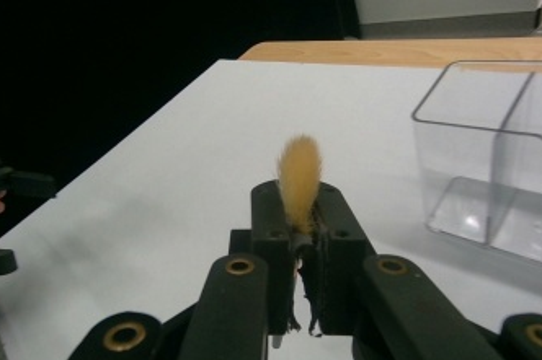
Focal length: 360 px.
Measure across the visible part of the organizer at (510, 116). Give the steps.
True size ≈ 11.5 cm
Opposite edges: (509, 62), (509, 251)
Size in pixels = 251 - 62 = 189 px
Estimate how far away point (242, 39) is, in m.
1.300
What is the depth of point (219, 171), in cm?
41.2
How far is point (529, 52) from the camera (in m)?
0.381
